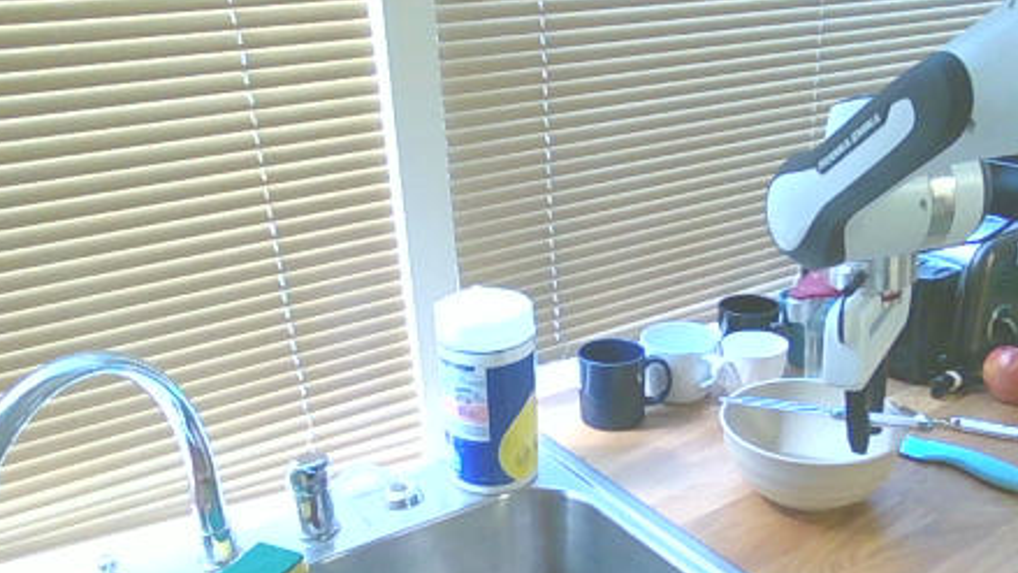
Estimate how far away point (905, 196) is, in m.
0.727
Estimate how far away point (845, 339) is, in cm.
82.6
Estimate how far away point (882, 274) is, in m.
0.845
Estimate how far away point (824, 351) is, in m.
0.839
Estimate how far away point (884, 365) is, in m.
0.940
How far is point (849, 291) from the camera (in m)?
0.826
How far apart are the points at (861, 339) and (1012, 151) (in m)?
0.266
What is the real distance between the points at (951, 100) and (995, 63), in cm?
3.1
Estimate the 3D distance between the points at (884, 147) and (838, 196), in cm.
6.2
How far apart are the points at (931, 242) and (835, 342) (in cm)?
12.3
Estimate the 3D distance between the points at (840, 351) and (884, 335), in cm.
9.5
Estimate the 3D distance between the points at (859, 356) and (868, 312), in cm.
4.3
